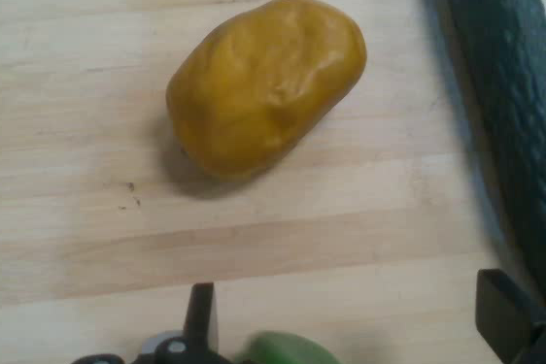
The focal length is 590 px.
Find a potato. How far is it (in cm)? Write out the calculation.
Location: (265, 82)
Endpoints: (186, 155), (334, 7)
Size in the image = √((334 - 186)² + (155 - 7)²) = 209 px
Actual size ≈ 8.7 cm
Distance = focal length × actual size / size in the image = 590 × 8.7 / 209 = 24.6 cm
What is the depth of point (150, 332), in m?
0.25
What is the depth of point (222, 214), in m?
0.27
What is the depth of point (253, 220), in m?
0.27
